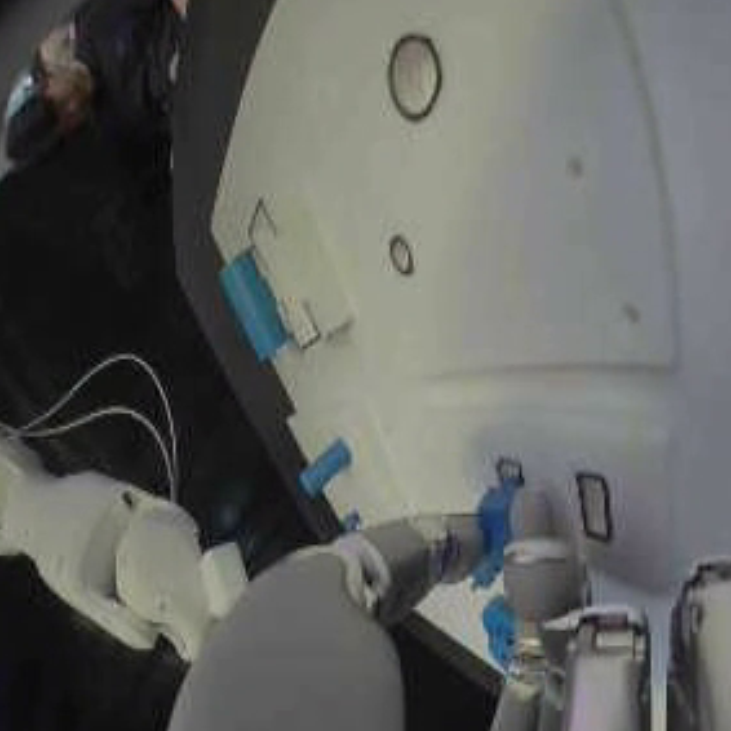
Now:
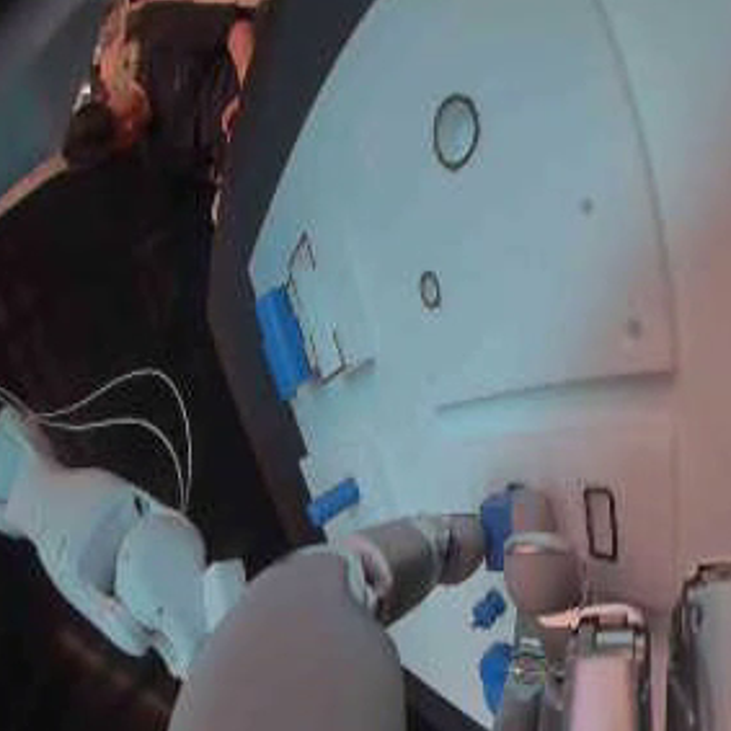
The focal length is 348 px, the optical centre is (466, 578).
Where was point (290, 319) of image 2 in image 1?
[259, 283]
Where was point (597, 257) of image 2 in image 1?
[591, 230]
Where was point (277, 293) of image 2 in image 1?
[243, 257]
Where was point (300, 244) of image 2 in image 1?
[259, 210]
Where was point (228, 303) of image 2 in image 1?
[197, 263]
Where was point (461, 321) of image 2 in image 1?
[438, 291]
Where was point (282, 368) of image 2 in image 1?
[257, 333]
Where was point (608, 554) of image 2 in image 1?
[602, 535]
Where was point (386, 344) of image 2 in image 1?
[361, 308]
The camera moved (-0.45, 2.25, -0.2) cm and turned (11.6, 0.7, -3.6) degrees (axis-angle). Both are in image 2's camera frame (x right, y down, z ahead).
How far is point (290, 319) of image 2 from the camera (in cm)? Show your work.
Same point in image 1: (259, 283)
Lens distortion: too large to triangulate
Estimated depth ≈ 19.8 cm
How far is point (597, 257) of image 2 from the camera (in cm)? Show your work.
Same point in image 1: (591, 230)
Lens distortion: too large to triangulate
Estimated depth ≈ 7.8 cm
